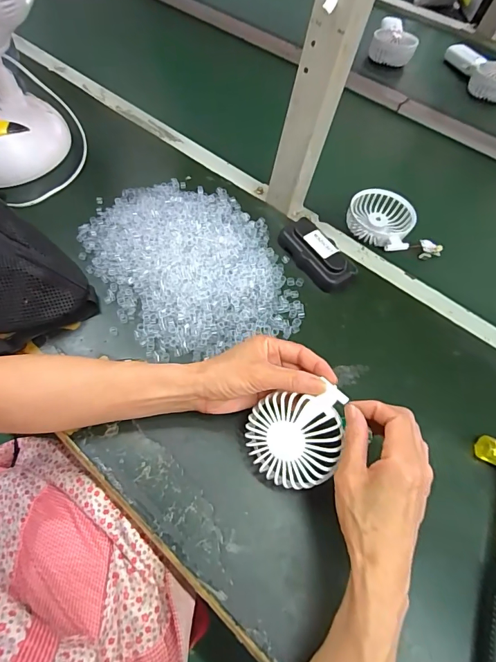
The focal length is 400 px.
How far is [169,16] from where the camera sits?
2.987 feet

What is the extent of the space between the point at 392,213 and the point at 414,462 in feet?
1.352

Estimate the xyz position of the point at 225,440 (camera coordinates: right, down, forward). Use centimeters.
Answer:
(-2.6, 11.0, 40.5)

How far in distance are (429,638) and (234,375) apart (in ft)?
0.882

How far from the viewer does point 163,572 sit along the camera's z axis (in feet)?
1.317

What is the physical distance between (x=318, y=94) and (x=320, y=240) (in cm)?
16.1

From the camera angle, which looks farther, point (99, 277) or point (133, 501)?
point (99, 277)

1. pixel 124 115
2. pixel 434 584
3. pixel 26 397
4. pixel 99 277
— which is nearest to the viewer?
pixel 26 397

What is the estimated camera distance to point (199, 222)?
0.515 m

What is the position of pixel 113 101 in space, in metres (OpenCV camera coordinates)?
(-0.241, -0.405, 0.658)

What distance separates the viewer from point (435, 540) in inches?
15.69

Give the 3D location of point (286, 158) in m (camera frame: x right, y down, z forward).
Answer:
(0.043, -0.217, 0.503)

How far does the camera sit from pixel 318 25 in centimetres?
38.0

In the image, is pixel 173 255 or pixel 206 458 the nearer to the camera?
pixel 206 458

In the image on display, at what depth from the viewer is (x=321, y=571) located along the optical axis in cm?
37.1

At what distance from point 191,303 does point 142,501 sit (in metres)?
0.216

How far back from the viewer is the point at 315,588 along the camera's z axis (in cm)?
36.4

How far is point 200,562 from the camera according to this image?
0.356m

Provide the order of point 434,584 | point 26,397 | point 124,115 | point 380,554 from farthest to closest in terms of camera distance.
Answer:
point 124,115
point 434,584
point 26,397
point 380,554

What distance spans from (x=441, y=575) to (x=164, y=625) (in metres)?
0.254

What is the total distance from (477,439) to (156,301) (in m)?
0.367

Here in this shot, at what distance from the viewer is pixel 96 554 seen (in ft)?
1.289

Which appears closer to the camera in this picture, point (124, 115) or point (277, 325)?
point (277, 325)
